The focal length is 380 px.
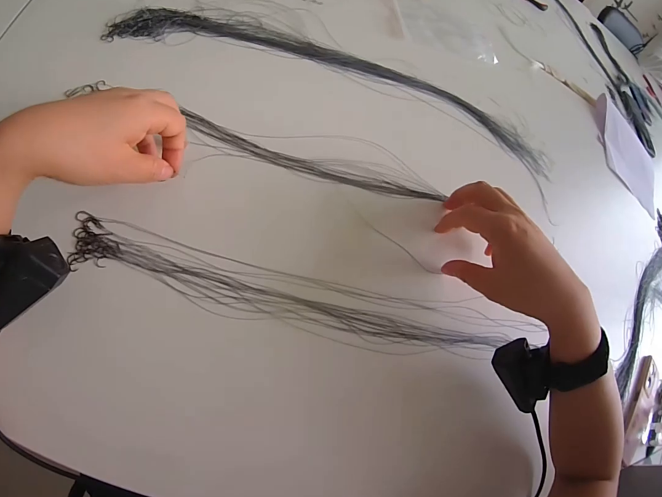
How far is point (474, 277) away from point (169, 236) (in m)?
0.243

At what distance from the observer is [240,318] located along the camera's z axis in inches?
10.28

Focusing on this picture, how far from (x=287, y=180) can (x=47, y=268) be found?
0.191 m

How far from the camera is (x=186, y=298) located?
0.251 meters

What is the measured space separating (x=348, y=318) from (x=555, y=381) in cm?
19.3

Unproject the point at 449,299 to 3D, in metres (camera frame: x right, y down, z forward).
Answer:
(0.107, 0.046, 0.323)

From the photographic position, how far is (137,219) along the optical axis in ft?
0.823

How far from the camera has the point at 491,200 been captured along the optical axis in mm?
285

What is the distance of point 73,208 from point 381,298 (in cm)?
25.2

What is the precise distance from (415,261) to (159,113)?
0.232 metres

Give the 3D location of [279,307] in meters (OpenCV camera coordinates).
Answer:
(-0.037, 0.043, 0.273)

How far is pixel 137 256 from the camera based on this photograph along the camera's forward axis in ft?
0.803

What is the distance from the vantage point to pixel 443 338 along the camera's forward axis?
1.022 feet

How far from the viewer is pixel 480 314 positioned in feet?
1.090

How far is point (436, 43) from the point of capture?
0.401 meters

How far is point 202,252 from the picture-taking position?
0.263 metres

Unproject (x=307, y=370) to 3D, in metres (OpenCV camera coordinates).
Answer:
(-0.014, 0.091, 0.271)
